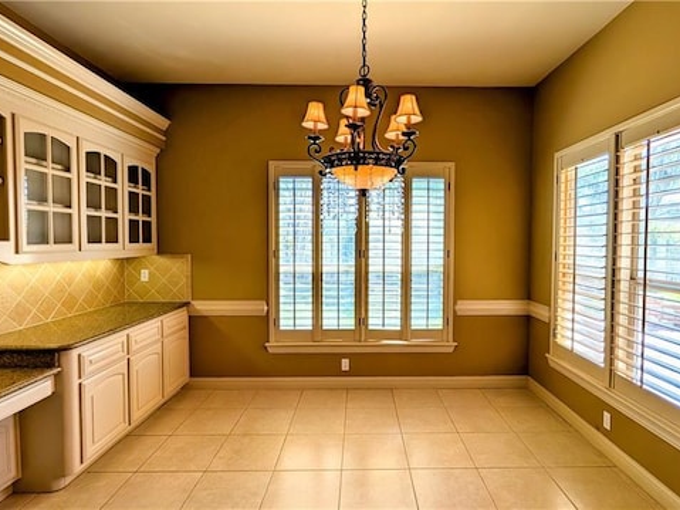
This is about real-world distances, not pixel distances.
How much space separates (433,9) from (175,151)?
2736 mm

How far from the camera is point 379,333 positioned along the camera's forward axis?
3.99 meters

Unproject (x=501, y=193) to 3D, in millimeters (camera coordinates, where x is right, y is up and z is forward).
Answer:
(1646, 617, 3925)

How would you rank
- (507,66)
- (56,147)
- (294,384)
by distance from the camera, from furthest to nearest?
(294,384) > (507,66) > (56,147)

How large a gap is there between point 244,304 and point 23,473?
1998mm

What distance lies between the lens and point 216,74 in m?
3.75

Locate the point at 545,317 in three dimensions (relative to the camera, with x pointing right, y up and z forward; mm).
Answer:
(1914, -580, 3568)

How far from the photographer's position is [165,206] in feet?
13.3

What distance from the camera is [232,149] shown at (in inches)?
158

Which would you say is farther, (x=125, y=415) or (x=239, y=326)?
(x=239, y=326)

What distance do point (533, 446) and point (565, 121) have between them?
2.61m

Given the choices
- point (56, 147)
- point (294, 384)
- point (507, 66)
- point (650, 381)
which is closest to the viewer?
point (650, 381)

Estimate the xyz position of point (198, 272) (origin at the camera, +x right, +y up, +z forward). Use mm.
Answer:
(-1410, -172, 4089)

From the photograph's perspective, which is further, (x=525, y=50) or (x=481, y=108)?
(x=481, y=108)

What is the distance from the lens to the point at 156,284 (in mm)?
4108

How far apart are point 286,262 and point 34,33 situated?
100 inches

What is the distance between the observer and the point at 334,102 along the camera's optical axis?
393 cm

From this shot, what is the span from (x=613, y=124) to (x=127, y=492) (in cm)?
392

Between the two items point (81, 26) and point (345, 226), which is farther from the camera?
point (345, 226)

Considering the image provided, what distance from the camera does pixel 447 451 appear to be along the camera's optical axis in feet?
9.28

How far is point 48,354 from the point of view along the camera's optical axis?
97.7 inches

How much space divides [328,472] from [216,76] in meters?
3.47

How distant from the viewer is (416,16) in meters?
2.70
